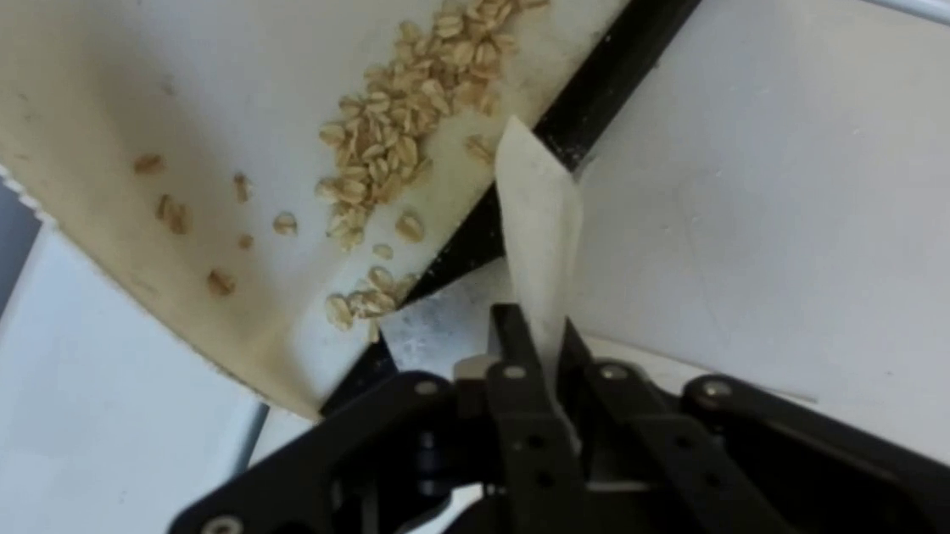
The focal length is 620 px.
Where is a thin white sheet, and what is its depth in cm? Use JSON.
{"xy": [539, 214], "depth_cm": 16.0}
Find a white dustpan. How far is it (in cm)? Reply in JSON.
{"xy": [204, 64], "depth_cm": 19.6}
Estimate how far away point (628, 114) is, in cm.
19.1
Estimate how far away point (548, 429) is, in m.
0.101
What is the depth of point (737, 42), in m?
0.192
